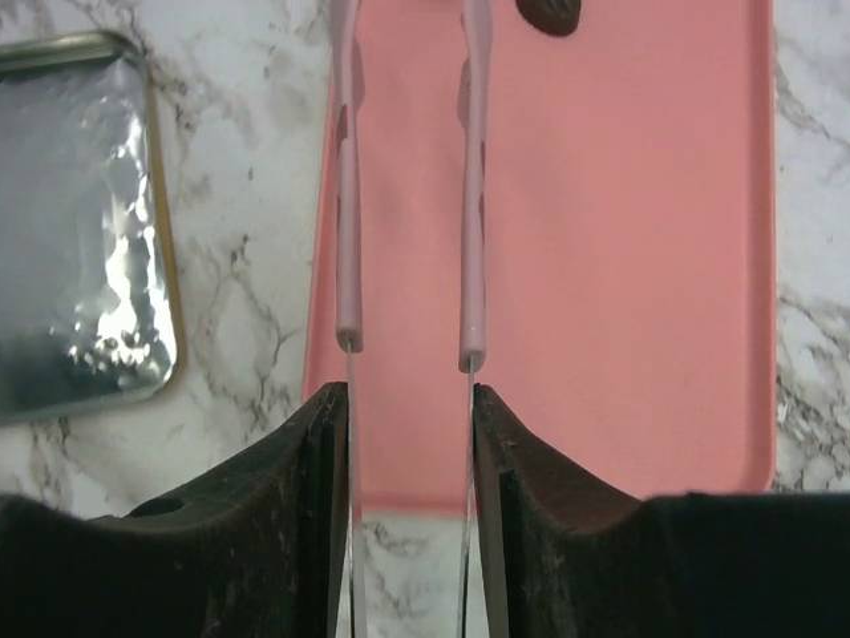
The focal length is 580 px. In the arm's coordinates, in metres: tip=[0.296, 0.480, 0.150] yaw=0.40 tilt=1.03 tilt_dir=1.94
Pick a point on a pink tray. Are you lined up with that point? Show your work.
Pink tray: pixel (624, 266)
Spot straight below the gripper: (411, 405)
Error right in the image ≈ 0.106 m
Error up in the image ≈ 0.067 m
Image right, in the arm's axes = (cos(yaw), sin(yaw)) = (cos(0.40), sin(0.40)) = (0.921, 0.389)
Image up, in the arm's axes = (-sin(yaw), cos(yaw)) = (-0.389, 0.921)
Move = error right × image right + error up × image up = 0.106 × (0.921, 0.389) + 0.067 × (-0.389, 0.921) = (0.072, 0.103) m
New position = tip + move = (0.296, 0.480) + (0.072, 0.103) = (0.368, 0.583) m
Length of the move = √(0.072² + 0.103²) = 0.126 m
Lined up (within 0.02 m)? 0.126 ≥ 0.02, so no
